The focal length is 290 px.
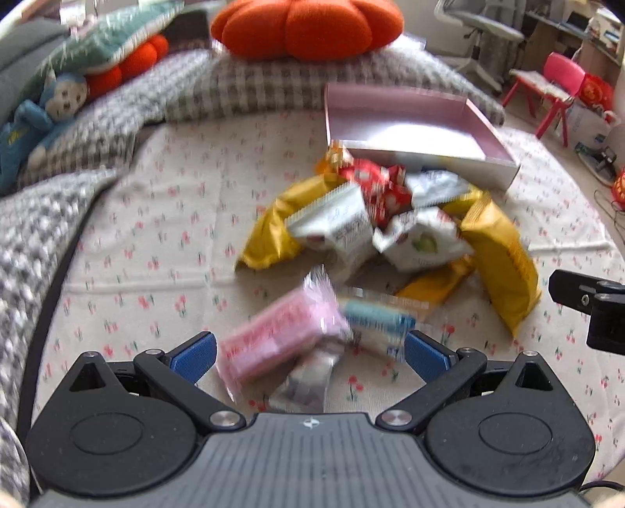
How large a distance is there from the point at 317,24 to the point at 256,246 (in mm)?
367

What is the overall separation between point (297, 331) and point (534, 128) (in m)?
1.775

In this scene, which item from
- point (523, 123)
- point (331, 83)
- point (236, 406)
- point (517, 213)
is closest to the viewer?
point (236, 406)

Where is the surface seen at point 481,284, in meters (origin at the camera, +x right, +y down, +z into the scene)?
(0.163, 0.018, 0.241)

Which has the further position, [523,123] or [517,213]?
[523,123]

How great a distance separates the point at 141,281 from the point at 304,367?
0.188 meters

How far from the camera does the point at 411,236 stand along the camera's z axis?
221mm

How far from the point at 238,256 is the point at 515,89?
5.812ft

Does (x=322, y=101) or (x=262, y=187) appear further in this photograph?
(x=322, y=101)

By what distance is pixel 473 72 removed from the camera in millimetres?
1409

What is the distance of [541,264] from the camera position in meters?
0.253

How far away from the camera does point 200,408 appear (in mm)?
63

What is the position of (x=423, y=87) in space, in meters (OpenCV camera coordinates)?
(0.200, -0.313, 0.413)

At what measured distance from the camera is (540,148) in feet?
1.342

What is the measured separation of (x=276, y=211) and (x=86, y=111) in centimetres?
53.6

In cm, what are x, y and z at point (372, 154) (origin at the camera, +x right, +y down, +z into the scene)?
(6.9, -12.1, 29.8)

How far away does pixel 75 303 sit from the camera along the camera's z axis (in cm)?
24.2

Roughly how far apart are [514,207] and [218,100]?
470mm

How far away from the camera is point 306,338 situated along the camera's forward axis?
185 millimetres

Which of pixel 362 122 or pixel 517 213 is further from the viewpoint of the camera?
pixel 362 122

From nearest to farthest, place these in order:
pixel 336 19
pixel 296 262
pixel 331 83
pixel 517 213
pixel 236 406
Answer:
1. pixel 236 406
2. pixel 296 262
3. pixel 517 213
4. pixel 336 19
5. pixel 331 83

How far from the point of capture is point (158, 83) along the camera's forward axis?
463 millimetres

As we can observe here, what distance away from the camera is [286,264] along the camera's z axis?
0.877ft
